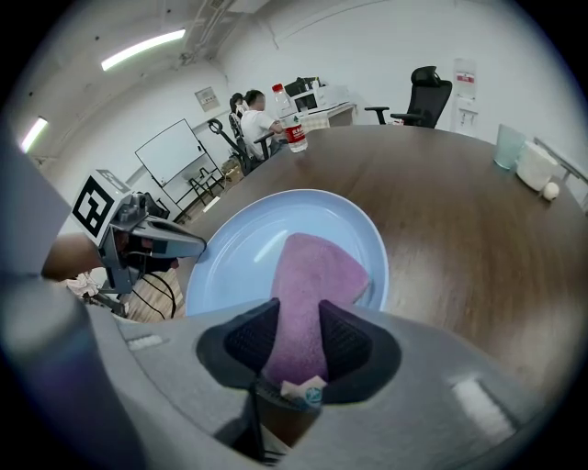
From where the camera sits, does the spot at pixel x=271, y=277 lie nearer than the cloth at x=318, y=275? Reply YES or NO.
NO
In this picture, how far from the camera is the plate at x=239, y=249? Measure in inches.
8.7 in
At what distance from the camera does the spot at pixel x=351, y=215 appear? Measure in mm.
162 mm
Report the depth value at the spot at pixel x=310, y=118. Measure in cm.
136.3 cm
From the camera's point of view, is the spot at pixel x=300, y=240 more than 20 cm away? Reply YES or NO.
NO
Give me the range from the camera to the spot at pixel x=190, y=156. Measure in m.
2.413 m
